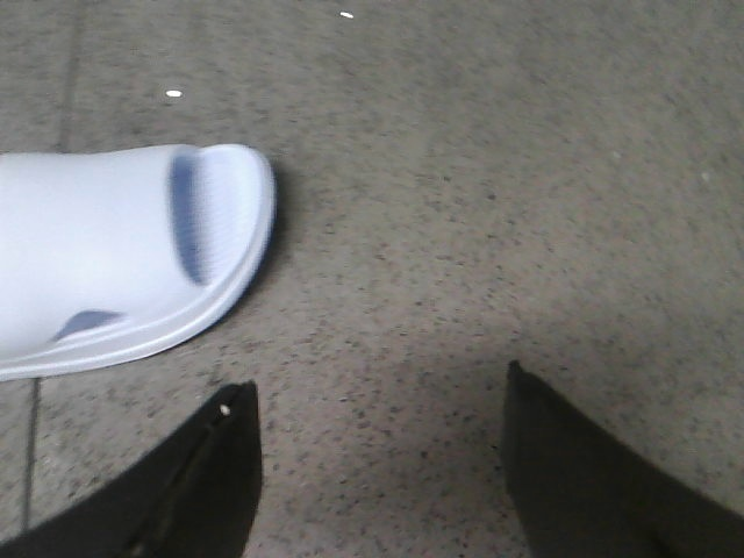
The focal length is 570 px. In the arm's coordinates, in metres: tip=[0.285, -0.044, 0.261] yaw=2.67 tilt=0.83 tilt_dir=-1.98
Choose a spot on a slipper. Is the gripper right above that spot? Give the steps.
Slipper: at (130, 247)
Spot straight below the gripper: (409, 494)
Error right in the image ≈ -0.119 m
Error up in the image ≈ 0.104 m
Image right, in the arm's axes = (cos(yaw), sin(yaw)) = (cos(2.67), sin(2.67)) = (-0.891, 0.454)
Image up, in the arm's axes = (-sin(yaw), cos(yaw)) = (-0.454, -0.891)
Move = error right × image right + error up × image up = -0.119 × (-0.891, 0.454) + 0.104 × (-0.454, -0.891) = (0.059, -0.147) m
Goal = tip + move = (0.285, -0.044) + (0.059, -0.147) = (0.344, -0.191) m
Length of the move = √(0.059² + (-0.147)²) = 0.158 m
Lined up (within 0.02 m)? 0.158 ≥ 0.02, so no
